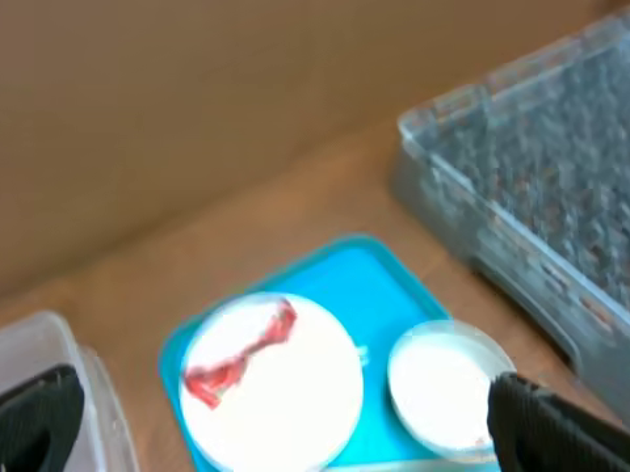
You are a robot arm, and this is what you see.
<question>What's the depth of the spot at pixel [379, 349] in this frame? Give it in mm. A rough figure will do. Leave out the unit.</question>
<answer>480</answer>
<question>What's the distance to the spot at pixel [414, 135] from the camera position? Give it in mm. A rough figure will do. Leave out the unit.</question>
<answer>555</answer>
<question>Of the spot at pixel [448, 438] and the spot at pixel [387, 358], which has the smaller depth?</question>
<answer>spot at pixel [448, 438]</answer>
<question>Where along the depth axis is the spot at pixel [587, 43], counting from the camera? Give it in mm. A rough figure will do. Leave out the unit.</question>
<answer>676</answer>
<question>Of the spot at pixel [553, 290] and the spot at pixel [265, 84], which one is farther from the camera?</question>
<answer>spot at pixel [265, 84]</answer>
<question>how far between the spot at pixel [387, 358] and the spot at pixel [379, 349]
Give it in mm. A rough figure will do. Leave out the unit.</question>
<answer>13</answer>
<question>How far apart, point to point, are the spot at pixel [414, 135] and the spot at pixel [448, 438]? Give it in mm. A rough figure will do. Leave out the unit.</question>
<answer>352</answer>
